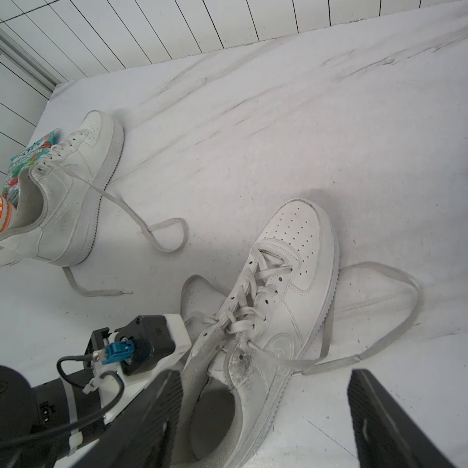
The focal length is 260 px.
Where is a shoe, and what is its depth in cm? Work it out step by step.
Position in the image: (52, 229)
Edges: (36, 258), (98, 110)
Span in pixels = sqrt((98 - 36)**2 + (258 - 110)**2) = 160 px
Actual span ~ 26.7 cm
Distance = focal length * actual span / span in pixels = 260 * 26.7 / 160 = 43.4 cm
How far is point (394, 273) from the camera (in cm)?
28.7
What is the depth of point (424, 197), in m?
0.30
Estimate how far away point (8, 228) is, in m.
0.39
